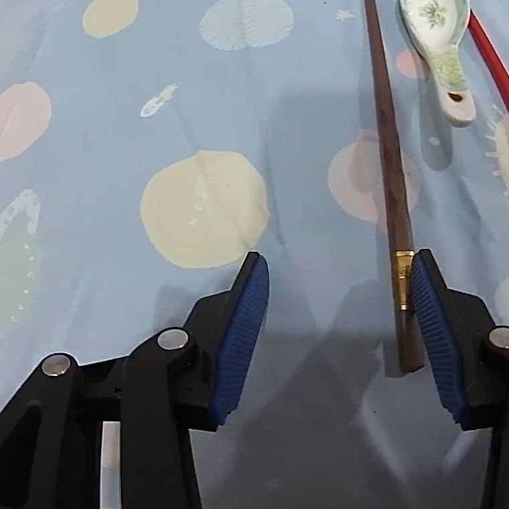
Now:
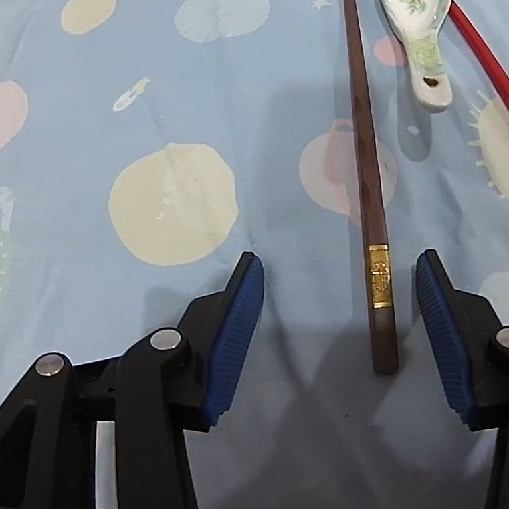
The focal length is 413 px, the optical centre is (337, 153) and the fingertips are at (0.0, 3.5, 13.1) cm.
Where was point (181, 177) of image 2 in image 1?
[212, 183]
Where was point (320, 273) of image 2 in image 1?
[349, 277]
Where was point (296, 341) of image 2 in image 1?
[326, 341]
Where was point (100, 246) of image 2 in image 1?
[131, 250]
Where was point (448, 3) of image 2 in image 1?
[466, 18]
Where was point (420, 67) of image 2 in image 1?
[444, 83]
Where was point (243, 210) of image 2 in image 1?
[274, 216]
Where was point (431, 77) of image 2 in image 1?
[456, 92]
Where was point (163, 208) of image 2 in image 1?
[195, 213]
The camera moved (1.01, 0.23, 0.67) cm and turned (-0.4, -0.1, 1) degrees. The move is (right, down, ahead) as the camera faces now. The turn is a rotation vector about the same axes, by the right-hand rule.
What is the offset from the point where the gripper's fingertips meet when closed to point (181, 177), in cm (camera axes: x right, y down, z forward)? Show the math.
In image 1: (212, 183)
Lens distortion: too large to triangulate
Depth by eye ≈ 13.9 cm
Right of the camera ≈ -5.5 cm
Down from the camera ≈ 0.9 cm
From the fingertips = (right, down, depth) - fingertips = (-5.5, 0.9, 13.9) - (0.0, 3.5, 13.1) = (-5.5, -2.6, 0.8) cm
Between the fingers? no
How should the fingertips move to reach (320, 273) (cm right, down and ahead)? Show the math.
In image 1: (349, 277)
Lens distortion: small
With the camera's turn undone = (349, 277) rotated by (0.4, 0.1, -1) degrees = (352, 274)
Disparity in x = 352 - 320 = 32 px
Pixels from centre = 352 - 337 = 15 px
Depth = (focal length * move right - pixels from centre * move ahead) / disparity = (413 * 1.01 - 15 * 0.67) / 32 = (417.13 - 10.05) / 32 = 407.08 / 32 = 12.7 cm
Right of the camera = (x - centre x) * depth / focal length = (320 - 337) * 12.7 / 413 = -0.5 cm
Down from the camera = (y - centre y) * depth / focal length = (273 - 153) * 12.7 / 413 = 3.7 cm
From the fingertips = (right, down, depth) - fingertips = (-0.5, 3.7, 12.7) - (0.0, 3.5, 13.1) = (-0.5, 0.2, -0.4) cm
Between the fingers? yes
